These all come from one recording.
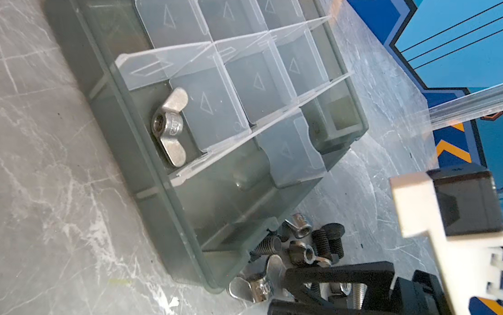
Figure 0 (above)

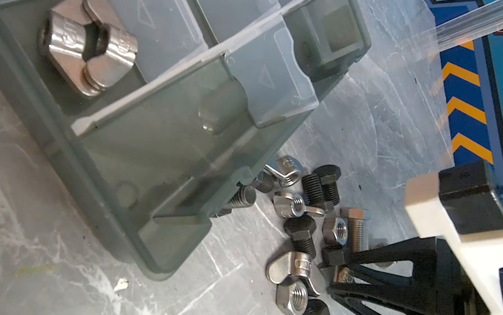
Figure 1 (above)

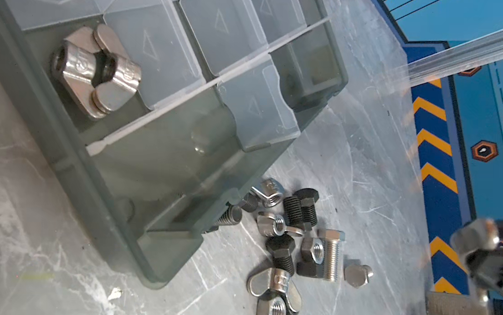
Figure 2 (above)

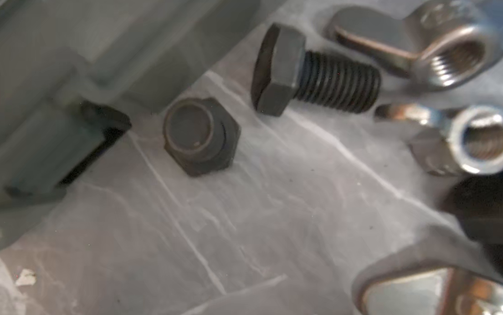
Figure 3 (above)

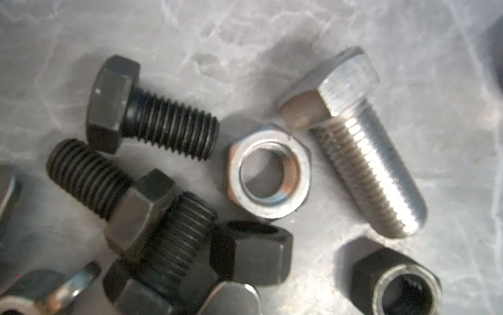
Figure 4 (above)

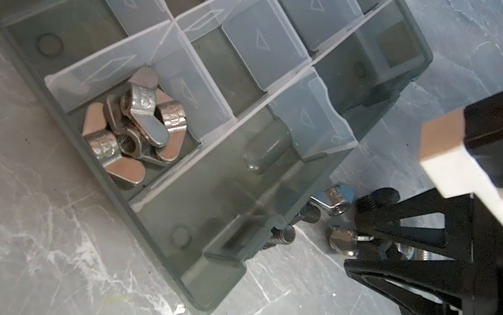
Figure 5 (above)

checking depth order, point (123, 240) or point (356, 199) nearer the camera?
point (123, 240)
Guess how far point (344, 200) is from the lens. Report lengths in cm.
around 26.1 cm
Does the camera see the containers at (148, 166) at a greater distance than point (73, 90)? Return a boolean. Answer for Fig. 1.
true
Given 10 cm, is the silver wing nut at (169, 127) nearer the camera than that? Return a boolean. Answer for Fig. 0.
false
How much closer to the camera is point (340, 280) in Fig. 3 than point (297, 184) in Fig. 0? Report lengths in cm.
18.8 cm
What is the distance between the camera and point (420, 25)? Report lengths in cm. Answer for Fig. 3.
around 9.1 cm
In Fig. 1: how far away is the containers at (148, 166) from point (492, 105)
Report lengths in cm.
around 81.9 cm
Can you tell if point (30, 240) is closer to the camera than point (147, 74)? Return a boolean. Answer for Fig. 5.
true
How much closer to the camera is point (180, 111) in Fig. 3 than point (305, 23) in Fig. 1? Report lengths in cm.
26.5 cm
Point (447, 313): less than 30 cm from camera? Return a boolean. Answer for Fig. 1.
true
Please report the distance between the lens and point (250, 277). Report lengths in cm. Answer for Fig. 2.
around 25.2 cm
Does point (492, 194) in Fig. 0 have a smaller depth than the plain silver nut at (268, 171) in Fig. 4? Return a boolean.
false
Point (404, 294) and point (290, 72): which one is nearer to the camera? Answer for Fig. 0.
point (404, 294)
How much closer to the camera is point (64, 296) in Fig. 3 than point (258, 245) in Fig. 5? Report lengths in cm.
8.1 cm
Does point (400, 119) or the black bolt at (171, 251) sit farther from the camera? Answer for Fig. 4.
point (400, 119)
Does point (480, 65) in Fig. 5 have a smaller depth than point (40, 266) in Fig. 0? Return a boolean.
false
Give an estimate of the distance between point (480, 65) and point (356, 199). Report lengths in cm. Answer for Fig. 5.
around 31.4 cm
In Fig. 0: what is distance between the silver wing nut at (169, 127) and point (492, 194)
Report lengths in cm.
around 18.3 cm
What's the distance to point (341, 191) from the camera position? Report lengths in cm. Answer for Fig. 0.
around 41.7 cm
